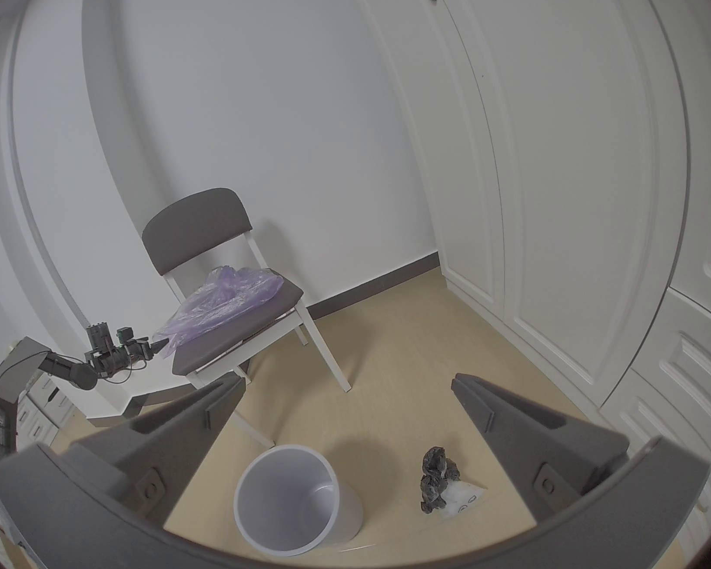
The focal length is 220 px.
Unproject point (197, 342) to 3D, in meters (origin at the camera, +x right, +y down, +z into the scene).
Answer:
(-0.403, 0.154, 0.495)

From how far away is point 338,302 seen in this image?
1194mm

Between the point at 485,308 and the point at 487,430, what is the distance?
815mm

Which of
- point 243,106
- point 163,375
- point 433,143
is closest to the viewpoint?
point 433,143

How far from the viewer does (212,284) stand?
564mm

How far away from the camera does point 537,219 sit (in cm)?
39.2

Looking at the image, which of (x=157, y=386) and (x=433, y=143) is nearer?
(x=433, y=143)

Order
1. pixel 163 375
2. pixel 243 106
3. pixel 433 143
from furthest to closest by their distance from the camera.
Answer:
pixel 163 375 → pixel 243 106 → pixel 433 143

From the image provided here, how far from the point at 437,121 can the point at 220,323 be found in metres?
0.818

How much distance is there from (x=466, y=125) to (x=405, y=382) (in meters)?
0.779

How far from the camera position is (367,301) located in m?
1.196

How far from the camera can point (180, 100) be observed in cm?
60.9

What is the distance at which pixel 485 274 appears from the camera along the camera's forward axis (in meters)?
0.677

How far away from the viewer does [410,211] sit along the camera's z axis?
1059 mm

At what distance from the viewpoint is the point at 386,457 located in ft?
1.770

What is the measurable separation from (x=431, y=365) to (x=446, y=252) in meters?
0.454

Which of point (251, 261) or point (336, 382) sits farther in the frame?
point (251, 261)

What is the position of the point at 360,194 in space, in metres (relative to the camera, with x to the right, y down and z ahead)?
(0.023, -0.404, 0.975)

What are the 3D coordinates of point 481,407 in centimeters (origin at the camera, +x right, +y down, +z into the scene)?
(4.9, 4.8, 7.6)

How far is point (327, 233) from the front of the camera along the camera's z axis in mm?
1020

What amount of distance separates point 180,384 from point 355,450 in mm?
925

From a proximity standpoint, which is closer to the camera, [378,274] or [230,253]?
[230,253]

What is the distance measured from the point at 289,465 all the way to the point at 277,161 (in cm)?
103.6
